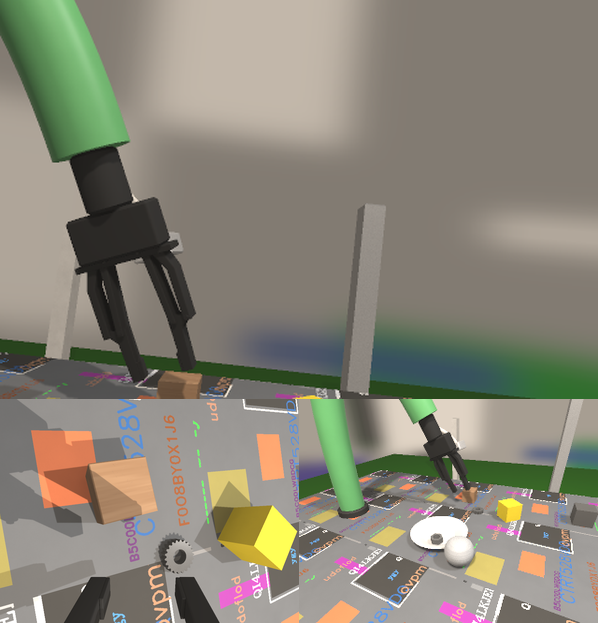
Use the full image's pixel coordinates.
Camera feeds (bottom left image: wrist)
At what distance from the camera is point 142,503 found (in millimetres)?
131

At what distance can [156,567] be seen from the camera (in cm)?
17.9

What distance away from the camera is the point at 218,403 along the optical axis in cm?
21.5

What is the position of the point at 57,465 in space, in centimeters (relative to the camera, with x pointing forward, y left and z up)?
(14.8, 7.6, 3.8)

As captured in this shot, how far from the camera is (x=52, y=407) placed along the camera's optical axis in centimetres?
14.8

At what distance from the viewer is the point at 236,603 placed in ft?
0.711

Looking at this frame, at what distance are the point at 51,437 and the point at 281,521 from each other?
22.7 cm

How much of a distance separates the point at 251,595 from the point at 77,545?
8.55 inches

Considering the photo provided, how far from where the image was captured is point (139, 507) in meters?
0.130

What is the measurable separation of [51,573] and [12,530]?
0.144 ft

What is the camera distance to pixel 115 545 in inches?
6.46

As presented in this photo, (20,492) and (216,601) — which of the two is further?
(216,601)

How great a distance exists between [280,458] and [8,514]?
0.325 meters

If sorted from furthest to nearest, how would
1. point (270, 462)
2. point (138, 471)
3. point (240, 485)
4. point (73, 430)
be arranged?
point (270, 462) > point (240, 485) > point (73, 430) > point (138, 471)

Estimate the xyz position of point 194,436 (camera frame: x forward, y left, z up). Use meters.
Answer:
(0.201, -0.050, 0.083)

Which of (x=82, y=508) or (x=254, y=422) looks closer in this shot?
(x=82, y=508)

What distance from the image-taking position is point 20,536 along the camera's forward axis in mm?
137
